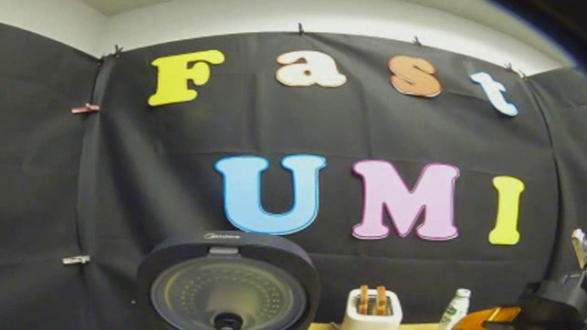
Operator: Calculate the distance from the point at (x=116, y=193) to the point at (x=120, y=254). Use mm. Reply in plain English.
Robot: 267 millimeters or so.
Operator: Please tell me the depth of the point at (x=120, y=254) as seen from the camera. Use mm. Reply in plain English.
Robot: Maybe 882 millimeters.
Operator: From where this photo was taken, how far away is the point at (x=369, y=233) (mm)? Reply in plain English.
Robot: Depth: 877 millimeters.
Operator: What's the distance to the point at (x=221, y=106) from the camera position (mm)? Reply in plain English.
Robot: Approximately 956 millimeters.
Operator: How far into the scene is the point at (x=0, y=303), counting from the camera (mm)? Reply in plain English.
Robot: The point at (x=0, y=303) sits about 421 millimeters away.
